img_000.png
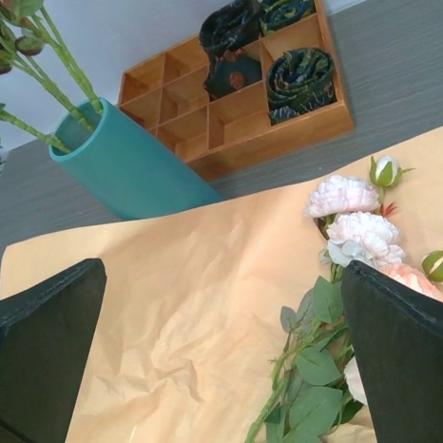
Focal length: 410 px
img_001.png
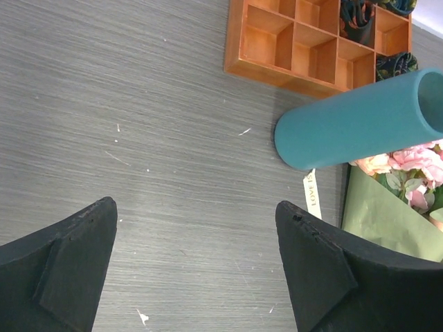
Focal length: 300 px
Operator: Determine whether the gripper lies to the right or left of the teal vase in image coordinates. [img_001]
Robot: left
